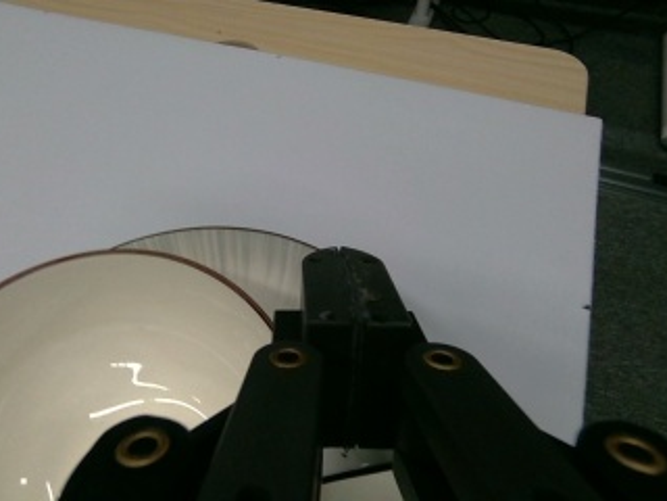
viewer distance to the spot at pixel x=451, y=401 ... 0.066 m.
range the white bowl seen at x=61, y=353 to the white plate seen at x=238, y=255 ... 0.078 m.
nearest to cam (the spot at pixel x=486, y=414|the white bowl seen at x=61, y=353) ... The spot at pixel x=486, y=414.
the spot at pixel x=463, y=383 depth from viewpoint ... 0.070 m.
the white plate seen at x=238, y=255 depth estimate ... 0.187 m.
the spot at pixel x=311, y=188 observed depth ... 0.240 m.
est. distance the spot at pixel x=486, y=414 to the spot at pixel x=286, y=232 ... 0.170 m.
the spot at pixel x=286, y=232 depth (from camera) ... 0.225 m.
